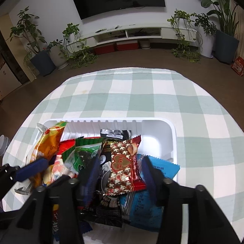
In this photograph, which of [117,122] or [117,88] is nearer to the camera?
[117,122]

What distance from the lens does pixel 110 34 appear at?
1408 mm

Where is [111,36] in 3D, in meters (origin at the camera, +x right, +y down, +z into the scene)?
(-0.157, -1.344, 1.436)

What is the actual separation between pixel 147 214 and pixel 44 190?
0.360 feet

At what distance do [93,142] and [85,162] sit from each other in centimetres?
2.6

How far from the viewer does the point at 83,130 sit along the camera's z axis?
8.21 inches

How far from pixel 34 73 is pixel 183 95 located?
287.0 centimetres

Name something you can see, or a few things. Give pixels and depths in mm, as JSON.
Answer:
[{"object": "unpinched heart-print packet", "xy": [123, 167], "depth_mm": 115}, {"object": "green-and-white checked cloth", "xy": [156, 98], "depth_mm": 229}]

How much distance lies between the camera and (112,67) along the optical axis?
127.6 cm

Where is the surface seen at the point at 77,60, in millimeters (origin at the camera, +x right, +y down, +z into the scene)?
(-715, -1030, 1602)

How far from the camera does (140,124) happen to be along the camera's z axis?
0.588 ft

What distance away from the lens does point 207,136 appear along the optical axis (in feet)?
0.52

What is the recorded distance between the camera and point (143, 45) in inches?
57.29

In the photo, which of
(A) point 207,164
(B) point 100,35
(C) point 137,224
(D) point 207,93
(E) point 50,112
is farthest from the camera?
(B) point 100,35

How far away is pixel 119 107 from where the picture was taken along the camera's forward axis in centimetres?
23.4

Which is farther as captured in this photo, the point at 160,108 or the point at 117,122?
the point at 160,108

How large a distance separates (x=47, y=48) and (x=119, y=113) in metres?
2.08

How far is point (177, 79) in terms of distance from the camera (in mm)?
254
